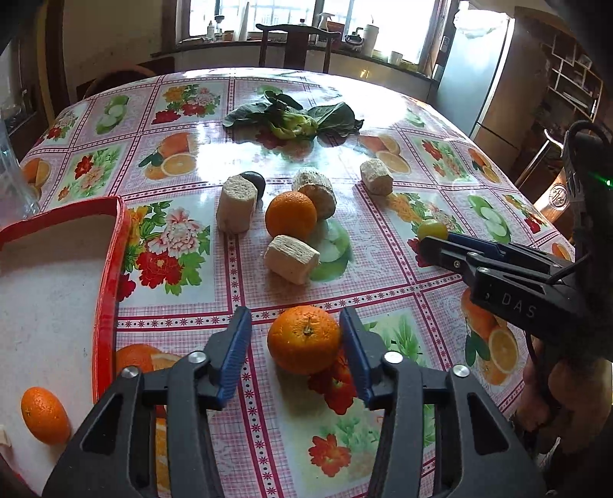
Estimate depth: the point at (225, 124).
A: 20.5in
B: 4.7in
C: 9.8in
C
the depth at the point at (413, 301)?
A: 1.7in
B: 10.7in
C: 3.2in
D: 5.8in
D
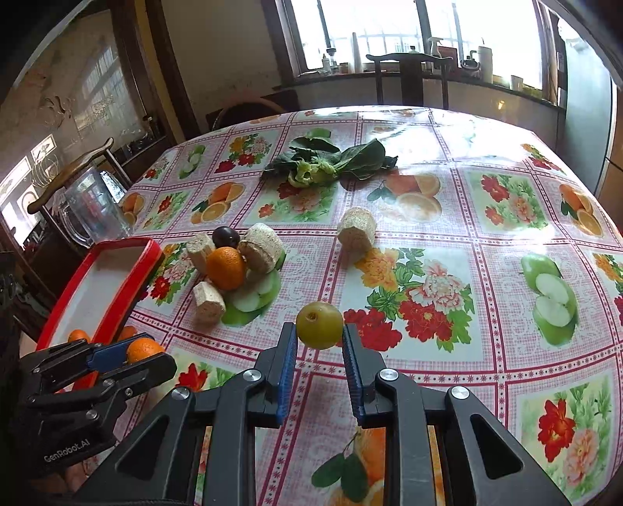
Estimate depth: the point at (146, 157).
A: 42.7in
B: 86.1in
A
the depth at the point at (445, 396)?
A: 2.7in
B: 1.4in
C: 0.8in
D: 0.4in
A
